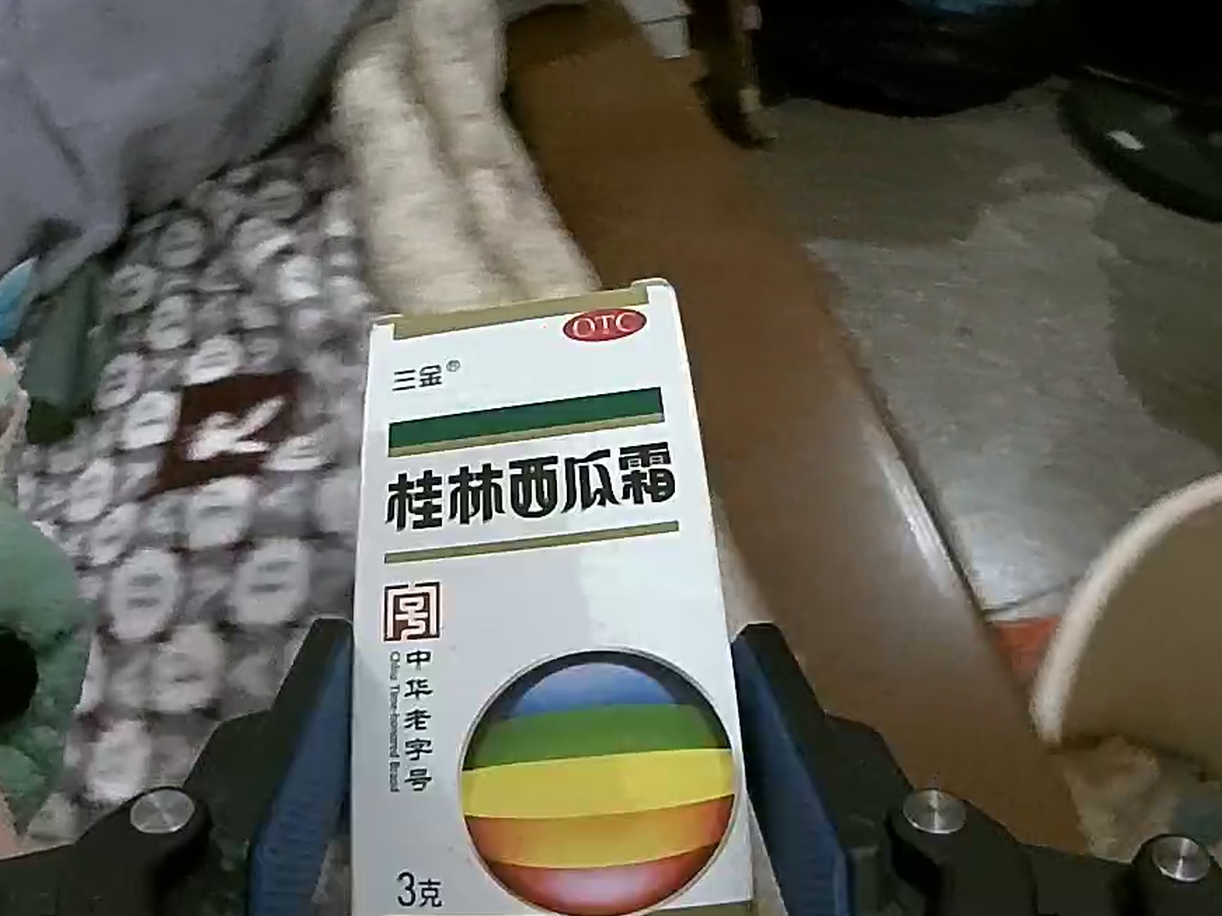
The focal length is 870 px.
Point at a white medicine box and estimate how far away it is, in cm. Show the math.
Location: (545, 651)
Edges: (352, 658), (731, 641)
Apparent span = √((731 − 352)² + (658 − 641)²) = 379 px
True span ≈ 4.9 cm
Distance from the camera = focal length × true span / apparent span = 870 × 4.9 / 379 = 11.2 cm
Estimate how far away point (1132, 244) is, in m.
0.794
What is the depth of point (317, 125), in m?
0.374
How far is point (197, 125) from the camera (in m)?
0.334
